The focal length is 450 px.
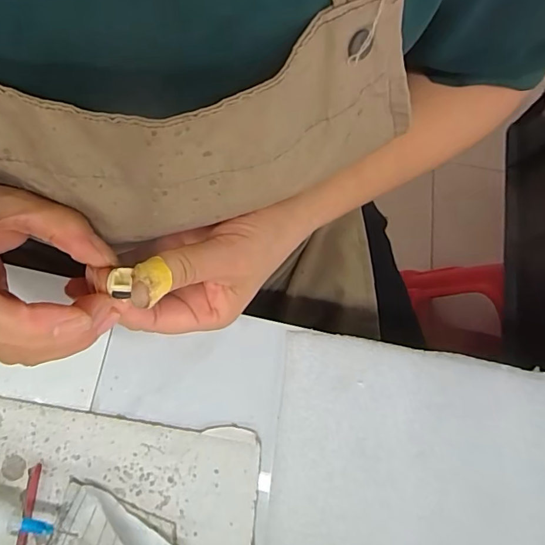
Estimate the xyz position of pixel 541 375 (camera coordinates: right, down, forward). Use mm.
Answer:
(163, 61, 324)

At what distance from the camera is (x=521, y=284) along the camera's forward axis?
2.133 feet

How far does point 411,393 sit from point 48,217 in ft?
0.783

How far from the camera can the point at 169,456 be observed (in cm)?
27.6

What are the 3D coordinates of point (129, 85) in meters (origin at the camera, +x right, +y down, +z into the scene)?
(-0.060, -0.078, 0.173)

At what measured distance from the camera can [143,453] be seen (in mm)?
274

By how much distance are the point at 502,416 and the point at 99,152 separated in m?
0.285

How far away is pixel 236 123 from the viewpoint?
0.170 m

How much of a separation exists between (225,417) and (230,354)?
3.7 centimetres

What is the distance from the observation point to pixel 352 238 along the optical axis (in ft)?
1.464

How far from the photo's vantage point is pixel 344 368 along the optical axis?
30.3 centimetres

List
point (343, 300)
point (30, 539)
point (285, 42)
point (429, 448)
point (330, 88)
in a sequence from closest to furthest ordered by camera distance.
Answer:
point (285, 42), point (330, 88), point (30, 539), point (429, 448), point (343, 300)

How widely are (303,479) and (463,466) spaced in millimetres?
95

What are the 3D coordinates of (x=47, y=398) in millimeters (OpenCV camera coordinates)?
(-138, 76, 268)

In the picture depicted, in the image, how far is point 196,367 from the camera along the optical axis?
29.0cm

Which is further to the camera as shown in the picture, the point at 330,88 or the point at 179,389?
the point at 179,389

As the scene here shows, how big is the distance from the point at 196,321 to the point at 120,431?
0.297 feet

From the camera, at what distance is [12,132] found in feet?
0.553

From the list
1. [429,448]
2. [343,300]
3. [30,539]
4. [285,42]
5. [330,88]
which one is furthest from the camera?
[343,300]

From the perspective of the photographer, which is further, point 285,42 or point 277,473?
point 277,473

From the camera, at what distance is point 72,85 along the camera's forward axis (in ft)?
0.563

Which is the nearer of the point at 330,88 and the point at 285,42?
the point at 285,42

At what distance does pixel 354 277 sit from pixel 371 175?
0.547ft
